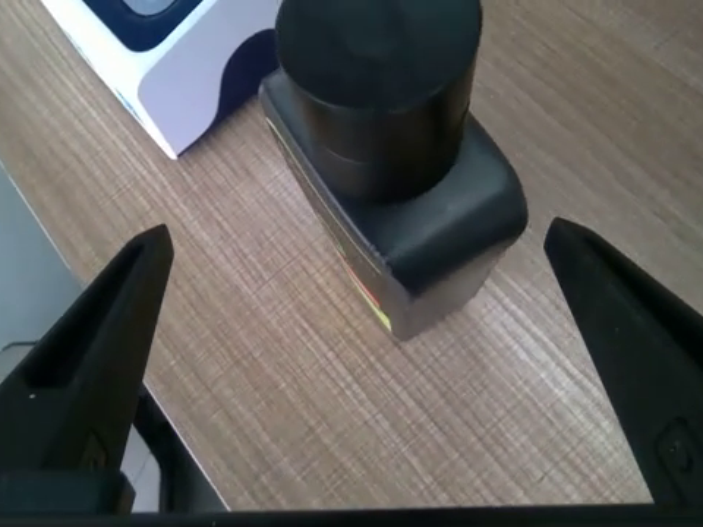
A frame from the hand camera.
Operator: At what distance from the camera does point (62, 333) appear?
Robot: approximately 8.2 centimeters
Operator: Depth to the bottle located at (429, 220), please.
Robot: approximately 9.8 centimeters
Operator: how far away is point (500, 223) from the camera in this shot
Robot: approximately 10.0 centimeters
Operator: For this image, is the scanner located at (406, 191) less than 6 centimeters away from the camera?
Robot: no
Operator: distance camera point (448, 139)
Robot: approximately 8.4 centimeters
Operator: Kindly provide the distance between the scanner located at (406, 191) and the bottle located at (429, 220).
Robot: approximately 0.8 centimeters
